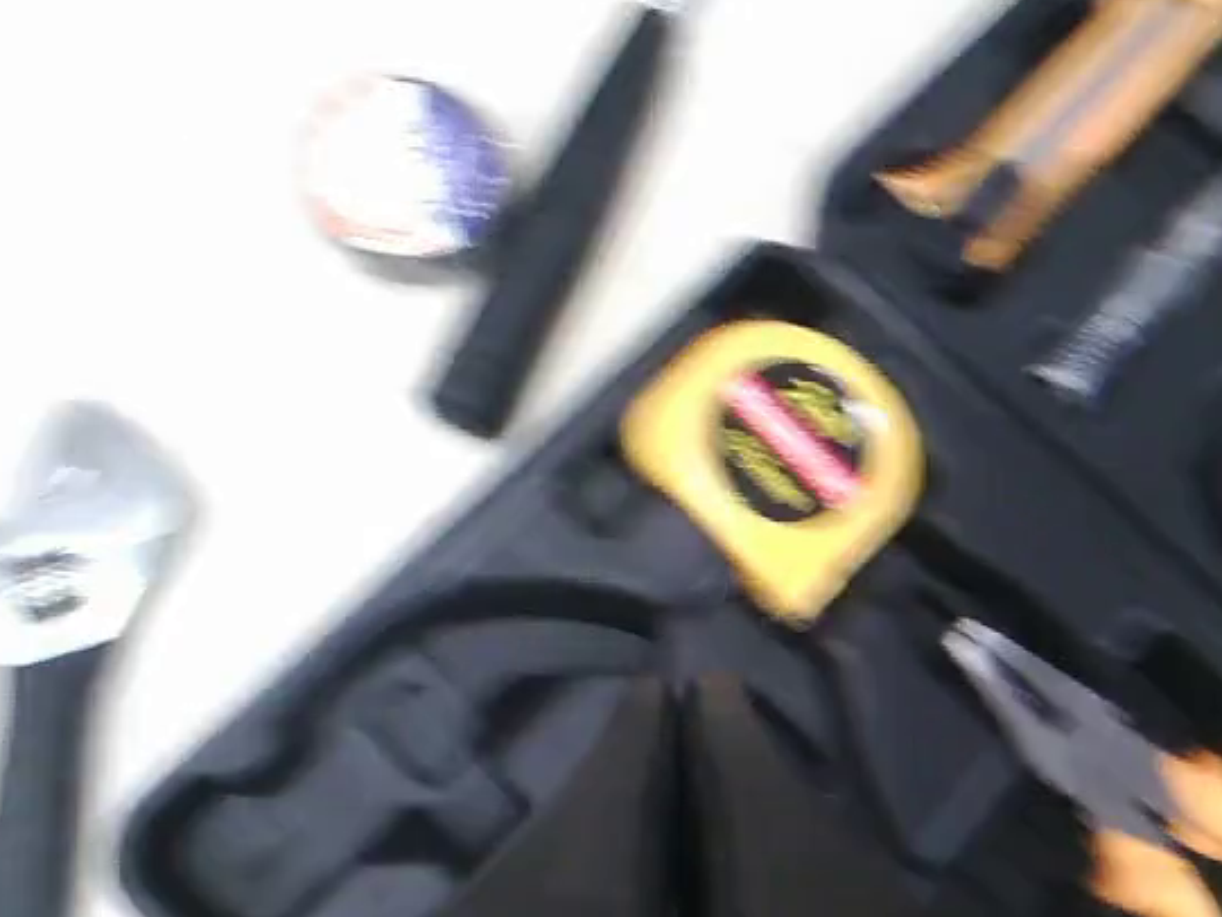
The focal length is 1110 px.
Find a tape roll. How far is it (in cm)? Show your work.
Position in the image: (400, 161)
Edges: (304, 155), (508, 180)
Size in pixels = √((508 - 304)² + (180 - 155)²) = 206 px
Actual size ≈ 5.6 cm
Distance from the camera = focal length × actual size / size in pixels = 1110 × 5.6 / 206 = 30.2 cm
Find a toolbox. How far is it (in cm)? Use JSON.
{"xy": [337, 818], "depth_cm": 23.6}
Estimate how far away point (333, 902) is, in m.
0.23
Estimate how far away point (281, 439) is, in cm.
28.1
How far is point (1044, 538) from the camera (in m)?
0.27
